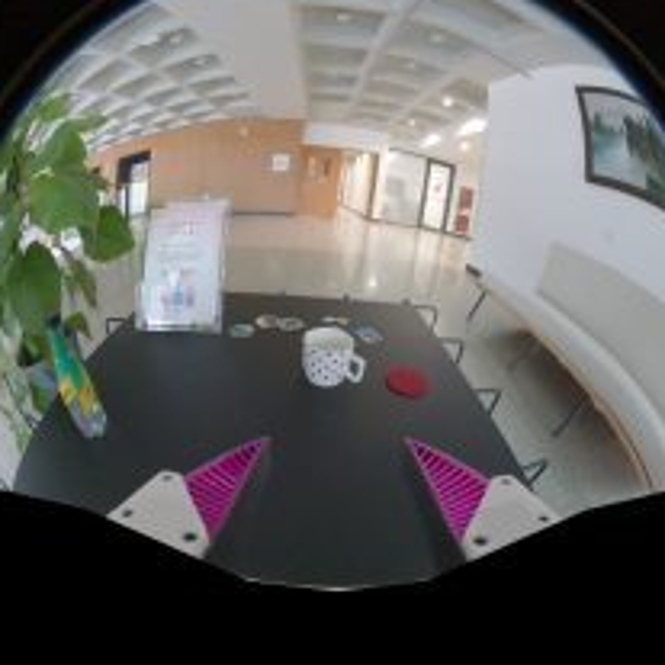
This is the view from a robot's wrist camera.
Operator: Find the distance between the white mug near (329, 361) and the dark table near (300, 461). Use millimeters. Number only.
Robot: 185
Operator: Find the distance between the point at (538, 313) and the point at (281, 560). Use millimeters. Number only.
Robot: 1550
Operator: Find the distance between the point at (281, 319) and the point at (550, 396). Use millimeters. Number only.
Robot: 1439
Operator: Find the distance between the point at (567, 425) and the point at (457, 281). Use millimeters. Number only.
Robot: 2431
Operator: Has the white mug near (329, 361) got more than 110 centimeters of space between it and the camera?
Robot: no
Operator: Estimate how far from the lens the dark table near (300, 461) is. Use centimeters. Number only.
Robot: 36.3
